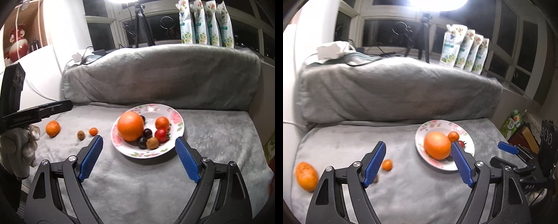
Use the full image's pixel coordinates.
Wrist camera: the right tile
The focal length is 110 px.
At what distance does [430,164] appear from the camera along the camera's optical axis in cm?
24.9

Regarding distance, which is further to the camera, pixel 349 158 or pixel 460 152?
pixel 349 158

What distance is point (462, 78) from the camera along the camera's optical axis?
1.003 feet

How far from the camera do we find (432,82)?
27.7 centimetres

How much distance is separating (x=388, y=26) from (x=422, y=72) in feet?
2.91

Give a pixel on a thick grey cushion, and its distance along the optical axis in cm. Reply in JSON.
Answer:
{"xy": [394, 93], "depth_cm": 26.8}

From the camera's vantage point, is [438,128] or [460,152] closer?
[460,152]

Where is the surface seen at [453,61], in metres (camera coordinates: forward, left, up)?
(0.438, -0.164, 0.251)

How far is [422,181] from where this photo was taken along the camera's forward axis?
208mm

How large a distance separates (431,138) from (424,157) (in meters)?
0.05

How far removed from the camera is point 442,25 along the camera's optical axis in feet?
2.43

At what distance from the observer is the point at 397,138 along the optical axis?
30.0 centimetres

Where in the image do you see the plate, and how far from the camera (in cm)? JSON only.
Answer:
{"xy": [470, 142], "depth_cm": 29.2}

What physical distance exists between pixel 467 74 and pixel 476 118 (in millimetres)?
226

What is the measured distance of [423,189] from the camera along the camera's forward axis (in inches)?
7.56

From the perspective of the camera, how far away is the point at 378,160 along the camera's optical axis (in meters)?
0.09

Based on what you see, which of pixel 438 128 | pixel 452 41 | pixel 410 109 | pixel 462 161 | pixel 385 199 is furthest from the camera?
pixel 452 41

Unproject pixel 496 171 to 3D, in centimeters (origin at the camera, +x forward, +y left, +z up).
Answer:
(6.1, -6.5, -4.7)

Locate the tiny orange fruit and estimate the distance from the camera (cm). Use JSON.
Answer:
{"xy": [387, 165], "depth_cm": 21.3}

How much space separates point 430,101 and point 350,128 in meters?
0.27
